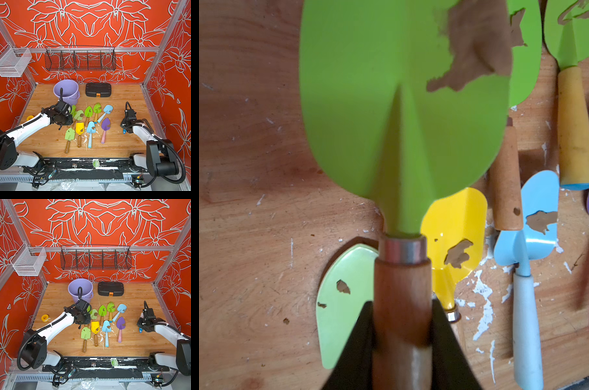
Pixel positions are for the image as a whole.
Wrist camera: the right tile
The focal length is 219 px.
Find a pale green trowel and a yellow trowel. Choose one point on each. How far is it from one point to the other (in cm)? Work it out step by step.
Pale green trowel: at (343, 304), depth ~ 17.9 cm
Yellow trowel: at (454, 229), depth ~ 19.0 cm
Offset in the image plane ~ 10.9 cm
Depth offset = 19.0 - 17.9 = 1.1 cm
Straight-line distance = sqrt(offset in the image plane**2 + depth offset**2) = sqrt(10.9**2 + 1.1**2) = 11.0 cm
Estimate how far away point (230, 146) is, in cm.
14.8
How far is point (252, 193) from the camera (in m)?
0.155
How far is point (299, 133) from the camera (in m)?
0.158
